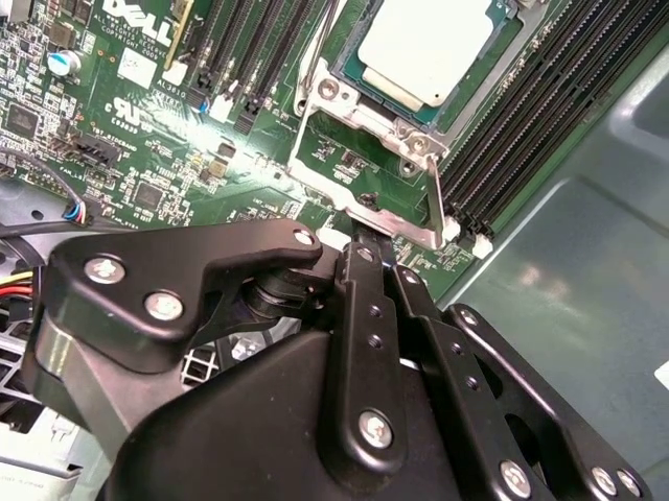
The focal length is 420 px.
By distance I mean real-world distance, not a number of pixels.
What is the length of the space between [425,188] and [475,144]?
30 millimetres

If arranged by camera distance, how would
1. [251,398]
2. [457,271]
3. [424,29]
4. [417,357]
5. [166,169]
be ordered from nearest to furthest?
[251,398]
[417,357]
[424,29]
[166,169]
[457,271]

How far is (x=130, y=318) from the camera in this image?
6.5 centimetres

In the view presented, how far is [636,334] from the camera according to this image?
135 mm

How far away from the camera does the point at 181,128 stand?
182mm

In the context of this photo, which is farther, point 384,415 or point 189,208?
point 189,208

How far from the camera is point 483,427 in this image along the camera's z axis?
0.076 m

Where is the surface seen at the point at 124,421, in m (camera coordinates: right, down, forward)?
(-0.031, 0.026, 0.061)

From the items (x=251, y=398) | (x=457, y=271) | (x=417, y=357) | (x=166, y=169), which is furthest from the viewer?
(x=457, y=271)

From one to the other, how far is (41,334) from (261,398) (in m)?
0.041

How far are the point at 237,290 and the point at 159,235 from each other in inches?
0.98

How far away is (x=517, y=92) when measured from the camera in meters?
0.178

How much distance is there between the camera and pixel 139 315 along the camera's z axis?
6.6cm

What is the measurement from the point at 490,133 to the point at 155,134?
150 millimetres

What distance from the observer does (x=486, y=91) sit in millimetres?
177

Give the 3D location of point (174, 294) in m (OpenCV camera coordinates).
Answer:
(-0.029, 0.009, 0.074)

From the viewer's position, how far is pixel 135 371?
0.068 meters

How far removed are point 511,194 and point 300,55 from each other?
0.118 metres

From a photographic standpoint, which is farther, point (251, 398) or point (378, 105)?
point (378, 105)

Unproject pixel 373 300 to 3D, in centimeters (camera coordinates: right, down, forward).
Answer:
(1.0, 1.3, 10.3)

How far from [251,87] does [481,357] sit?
0.135m

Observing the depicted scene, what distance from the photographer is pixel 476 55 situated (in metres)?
0.166

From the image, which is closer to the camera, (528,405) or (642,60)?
(528,405)
